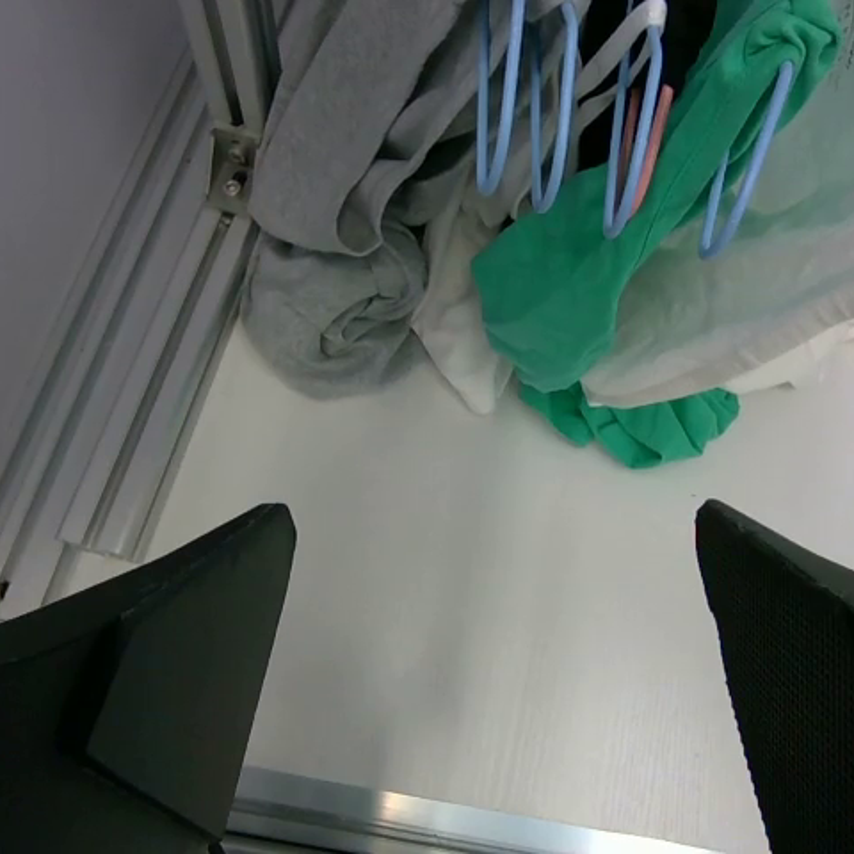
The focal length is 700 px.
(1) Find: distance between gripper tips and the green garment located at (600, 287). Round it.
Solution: 16 centimetres
